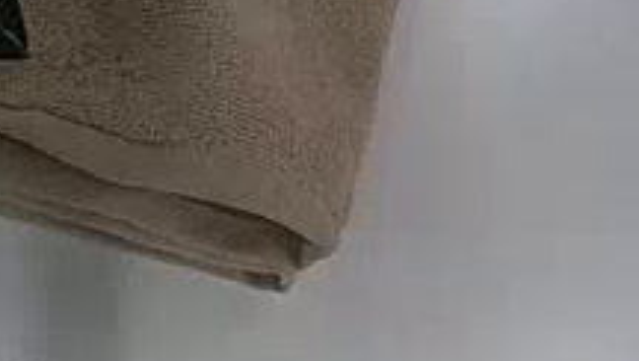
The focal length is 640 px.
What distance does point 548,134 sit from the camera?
311 millimetres

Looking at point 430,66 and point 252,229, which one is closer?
point 252,229

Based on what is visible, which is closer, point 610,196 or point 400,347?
point 400,347

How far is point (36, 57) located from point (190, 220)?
7.4cm

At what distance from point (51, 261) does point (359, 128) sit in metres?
0.127

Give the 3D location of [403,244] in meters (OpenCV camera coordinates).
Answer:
(0.035, 0.027, 0.273)

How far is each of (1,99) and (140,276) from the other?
7.9 cm

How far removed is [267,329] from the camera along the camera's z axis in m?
0.245

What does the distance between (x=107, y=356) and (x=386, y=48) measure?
0.554 ft

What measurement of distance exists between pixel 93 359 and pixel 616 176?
0.830 feet

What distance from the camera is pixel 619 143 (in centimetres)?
32.4

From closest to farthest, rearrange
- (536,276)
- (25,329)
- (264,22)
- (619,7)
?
1. (25,329)
2. (264,22)
3. (536,276)
4. (619,7)

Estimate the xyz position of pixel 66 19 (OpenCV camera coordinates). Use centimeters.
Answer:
(-8.9, -5.6, 22.2)

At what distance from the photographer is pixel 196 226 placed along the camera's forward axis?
21.5 centimetres

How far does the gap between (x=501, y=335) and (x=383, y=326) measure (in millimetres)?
56

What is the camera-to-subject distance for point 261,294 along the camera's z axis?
0.813ft

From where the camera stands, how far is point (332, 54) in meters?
0.266

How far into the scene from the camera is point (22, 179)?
0.669ft

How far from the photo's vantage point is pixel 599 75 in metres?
0.329

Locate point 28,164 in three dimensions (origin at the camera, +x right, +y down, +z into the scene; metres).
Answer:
(-0.096, -0.005, 0.205)

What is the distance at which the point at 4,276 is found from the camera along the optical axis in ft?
0.716

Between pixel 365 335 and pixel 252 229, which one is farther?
pixel 365 335

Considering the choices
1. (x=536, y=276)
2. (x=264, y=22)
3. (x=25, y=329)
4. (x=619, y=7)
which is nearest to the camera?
(x=25, y=329)
